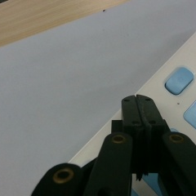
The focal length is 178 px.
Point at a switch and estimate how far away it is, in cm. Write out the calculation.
Pixel: (180, 79)
Opposite edges: (168, 91), (188, 70)
Size in pixels = sqrt((188 - 168)^2 + (91 - 70)^2) = 29 px
Real size ≈ 1.8 cm
Depth = focal length * real size / size in pixels = 178 * 1.8 / 29 = 11.0 cm
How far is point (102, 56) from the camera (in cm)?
16.5
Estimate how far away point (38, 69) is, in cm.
17.3
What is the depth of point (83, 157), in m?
0.11
